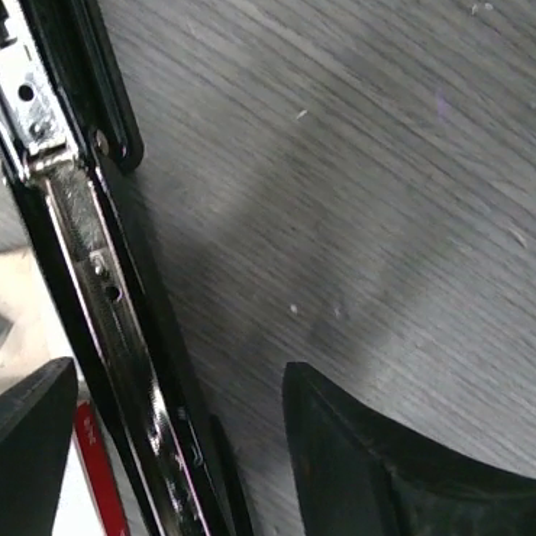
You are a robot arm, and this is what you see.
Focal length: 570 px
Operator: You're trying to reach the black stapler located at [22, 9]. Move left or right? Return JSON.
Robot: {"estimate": "left"}
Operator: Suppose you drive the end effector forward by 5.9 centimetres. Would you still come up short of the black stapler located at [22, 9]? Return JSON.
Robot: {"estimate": false}
